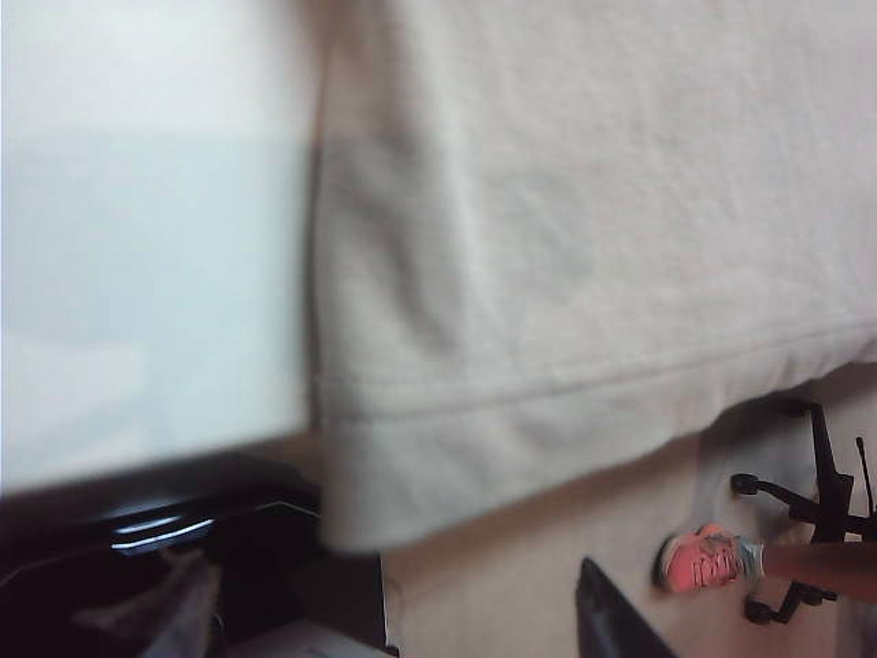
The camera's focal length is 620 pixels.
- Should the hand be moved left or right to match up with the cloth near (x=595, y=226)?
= right
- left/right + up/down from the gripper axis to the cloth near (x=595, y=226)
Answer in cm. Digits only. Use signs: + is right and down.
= 3.9, -3.5
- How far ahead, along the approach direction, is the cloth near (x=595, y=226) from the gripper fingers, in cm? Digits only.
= 6.0
